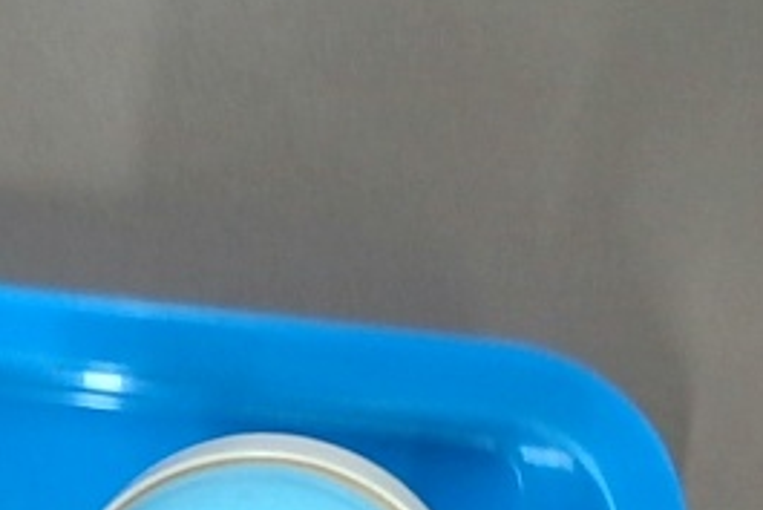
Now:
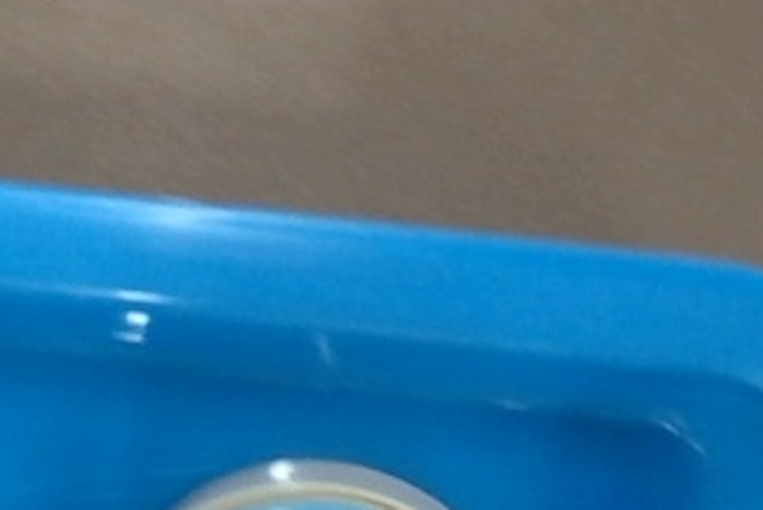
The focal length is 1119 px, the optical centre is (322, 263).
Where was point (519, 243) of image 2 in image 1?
[368, 330]
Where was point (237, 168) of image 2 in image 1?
[174, 253]
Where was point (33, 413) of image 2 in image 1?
[23, 435]
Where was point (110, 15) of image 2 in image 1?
[78, 138]
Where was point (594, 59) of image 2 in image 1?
[441, 173]
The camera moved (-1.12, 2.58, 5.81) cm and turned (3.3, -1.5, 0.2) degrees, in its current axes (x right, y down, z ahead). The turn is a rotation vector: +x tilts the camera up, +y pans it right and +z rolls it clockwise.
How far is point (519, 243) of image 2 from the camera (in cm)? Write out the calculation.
Same point in image 1: (368, 330)
Lens distortion: small
Corrected for the turn = (368, 330) rotated by (-3.3, 1.5, -0.2) degrees = (398, 395)
Parallax in y = 395 - 243 = 152 px
Pixels from centre = 395 - 263 = 132 px
Depth = (focal length * move down - pixels from centre * move ahead) / parallax = (1119 * 2.58 - 132 * 5.81) / 152 = (2887.02 - 766.92) / 152 = 2120.1 / 152 = 13.9 cm
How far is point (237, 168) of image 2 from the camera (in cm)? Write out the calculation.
Same point in image 1: (174, 253)
Lens distortion: small
Corrected for the turn = (174, 253) rotated by (-3.3, 1.5, -0.2) degrees = (204, 318)
Parallax in y = 318 - 168 = 150 px
Pixels from centre = 318 - 263 = 55 px
Depth = (focal length * move down - pixels from centre * move ahead) / parallax = (1119 * 2.58 - 55 * 5.81) / 150 = (2887.02 - 319.55) / 150 = 2567.47 / 150 = 17.1 cm
